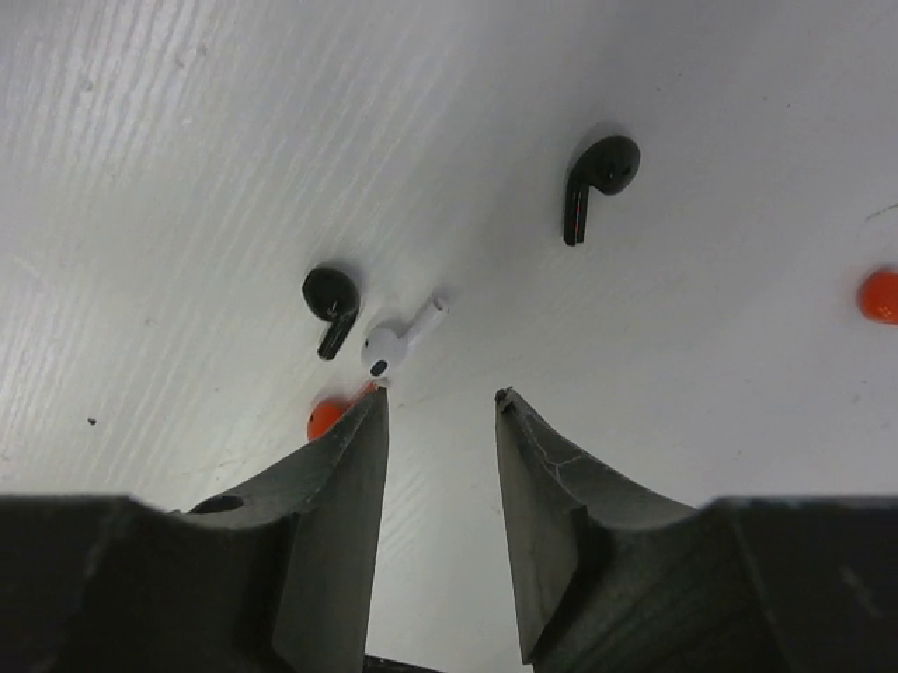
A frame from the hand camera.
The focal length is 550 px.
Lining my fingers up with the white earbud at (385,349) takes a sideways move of 18 millimeters to the left.
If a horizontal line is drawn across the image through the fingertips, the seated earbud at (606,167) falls above it.
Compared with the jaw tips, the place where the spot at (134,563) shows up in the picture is lower.
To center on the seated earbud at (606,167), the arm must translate right.
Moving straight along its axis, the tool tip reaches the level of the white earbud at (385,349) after 24 millimeters.
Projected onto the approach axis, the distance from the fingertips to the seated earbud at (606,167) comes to 44 millimeters.
